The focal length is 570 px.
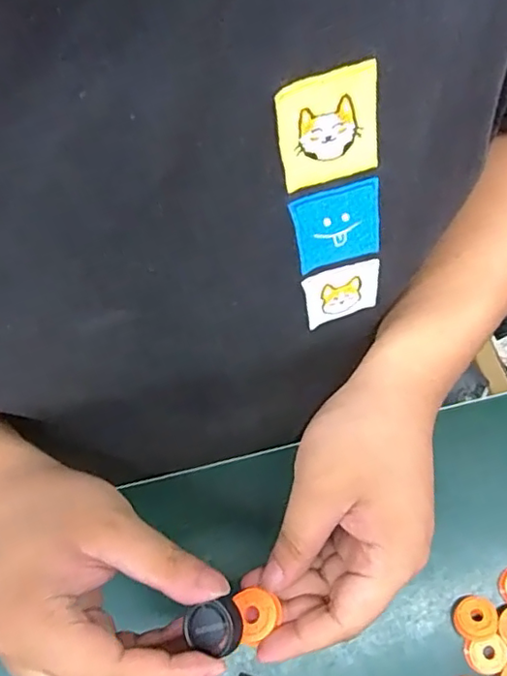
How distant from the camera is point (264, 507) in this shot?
1.213 feet

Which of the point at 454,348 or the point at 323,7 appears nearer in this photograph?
the point at 323,7

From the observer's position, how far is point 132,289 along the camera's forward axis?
25.0cm

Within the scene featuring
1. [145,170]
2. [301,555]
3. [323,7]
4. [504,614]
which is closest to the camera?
[323,7]

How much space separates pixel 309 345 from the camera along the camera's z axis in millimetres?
299

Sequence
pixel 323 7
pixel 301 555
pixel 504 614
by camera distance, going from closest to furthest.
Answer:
1. pixel 323 7
2. pixel 301 555
3. pixel 504 614

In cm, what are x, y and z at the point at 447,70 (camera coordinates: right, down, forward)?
(6.8, -9.2, 20.9)

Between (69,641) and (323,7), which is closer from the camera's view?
(323,7)

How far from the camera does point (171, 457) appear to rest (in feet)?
1.200

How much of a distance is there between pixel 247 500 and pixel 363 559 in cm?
14.8

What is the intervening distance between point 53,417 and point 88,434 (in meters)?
0.023

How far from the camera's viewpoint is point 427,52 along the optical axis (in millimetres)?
201

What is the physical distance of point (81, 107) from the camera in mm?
191

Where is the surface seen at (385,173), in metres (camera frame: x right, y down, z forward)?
(0.051, -0.062, 0.226)

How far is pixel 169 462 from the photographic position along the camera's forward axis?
0.371 meters

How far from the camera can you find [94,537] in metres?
0.240

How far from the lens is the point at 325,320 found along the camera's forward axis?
0.940ft

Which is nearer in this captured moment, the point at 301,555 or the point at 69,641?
the point at 69,641

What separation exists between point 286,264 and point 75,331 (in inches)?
3.75

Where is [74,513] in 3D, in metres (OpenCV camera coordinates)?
(-0.077, 0.076, 0.249)

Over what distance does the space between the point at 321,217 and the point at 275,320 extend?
0.061 m

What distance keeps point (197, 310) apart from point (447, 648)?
0.821 ft

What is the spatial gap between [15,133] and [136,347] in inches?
4.24
